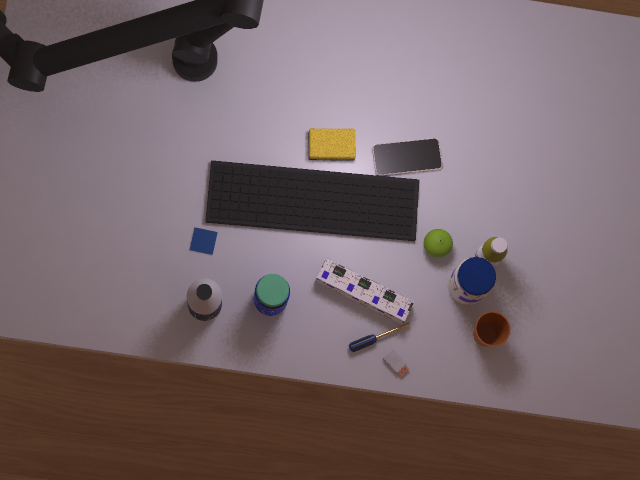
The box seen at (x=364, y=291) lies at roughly 2.8 meters from the camera.
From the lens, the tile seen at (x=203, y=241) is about 2.8 meters away.
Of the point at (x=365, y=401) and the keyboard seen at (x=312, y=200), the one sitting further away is the point at (x=365, y=401).
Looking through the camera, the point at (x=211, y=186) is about 2.8 meters away.
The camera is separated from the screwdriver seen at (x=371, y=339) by 2.8 meters.
